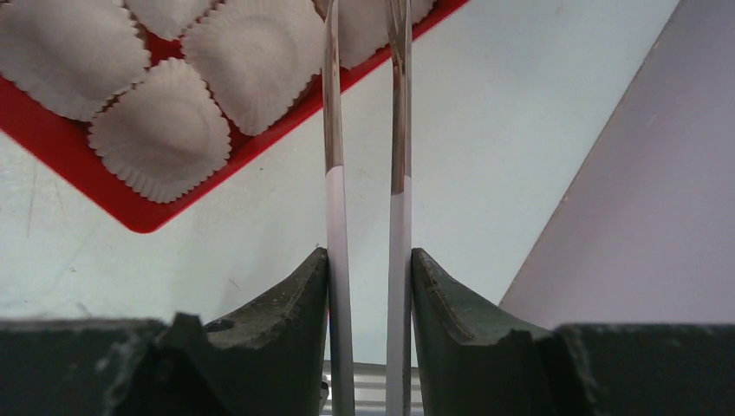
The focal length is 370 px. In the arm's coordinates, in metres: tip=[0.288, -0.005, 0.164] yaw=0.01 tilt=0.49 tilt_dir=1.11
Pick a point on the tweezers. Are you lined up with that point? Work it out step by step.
Tweezers: pixel (338, 308)
Where the gripper would land: (321, 144)
Offset right in the picture: about -0.016 m (as if seen from straight overhead; perspective puts the point's pixel right of the landing spot)
Offset up in the picture: about -0.005 m
Picture right, in the arm's axes = (cos(yaw), sin(yaw)) = (cos(0.01), sin(0.01)) = (1.000, 0.010)
Picture up, in the arm's axes = (-sin(yaw), cos(yaw)) = (-0.010, 1.000)
Move = offset right * picture right + offset up * picture up = -0.016 * (1.000, 0.010) + (-0.005) * (-0.010, 1.000) = (-0.016, -0.005) m
New position = tip + move = (0.288, -0.005) + (-0.016, -0.005) = (0.272, -0.010) m
Distance to move = sqrt((-0.016)^2 + (-0.005)^2) = 0.017 m
Lined up (within 0.02 m)? 0.017 < 0.02, so yes
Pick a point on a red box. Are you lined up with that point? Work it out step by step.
Red box: pixel (52, 136)
Where the gripper would land: (321, 144)
Offset right in the picture: about -0.156 m
Offset up in the picture: about 0.030 m
Picture right, in the arm's axes = (cos(yaw), sin(yaw)) = (cos(0.01), sin(0.01)) = (1.000, 0.010)
Picture up, in the arm's axes = (-sin(yaw), cos(yaw)) = (-0.010, 1.000)
Move = offset right * picture right + offset up * picture up = -0.156 * (1.000, 0.010) + 0.030 * (-0.010, 1.000) = (-0.156, 0.028) m
New position = tip + move = (0.288, -0.005) + (-0.156, 0.028) = (0.132, 0.023) m
Distance to move = sqrt((-0.156)^2 + 0.028^2) = 0.158 m
Lined up (within 0.02 m)? 0.158 >= 0.02, so no
